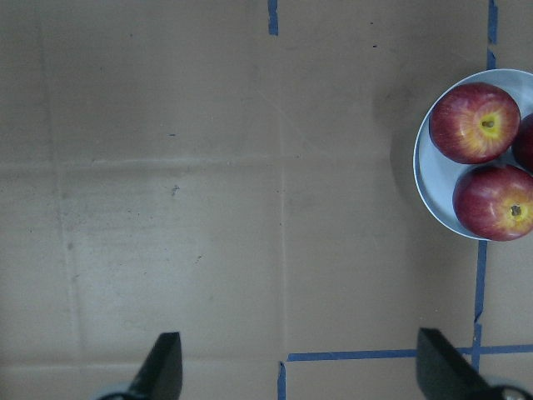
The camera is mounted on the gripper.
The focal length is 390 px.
Is the gap between the fingertips and the streaked apple near column 475, row 120 smaller than 700 mm?
(A) Yes (B) No
(A)
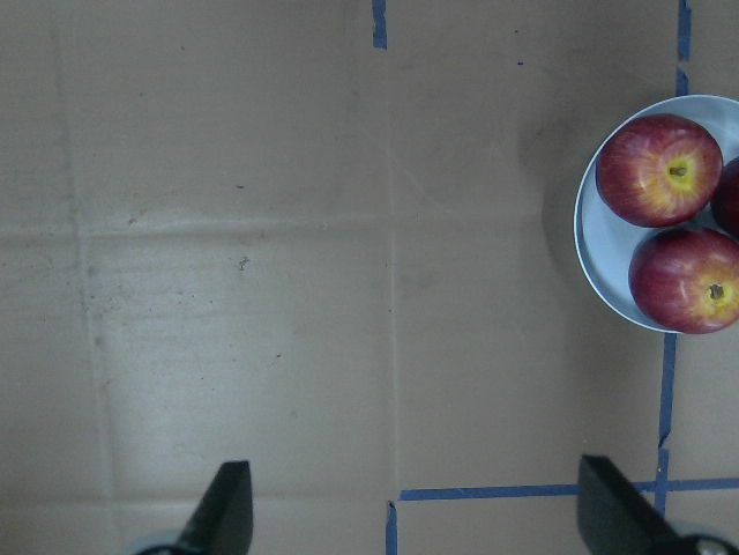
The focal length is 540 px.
Is the gap between the fingertips and the streaked apple near column 658, row 170 smaller than 400 mm?
(A) No (B) Yes
(B)
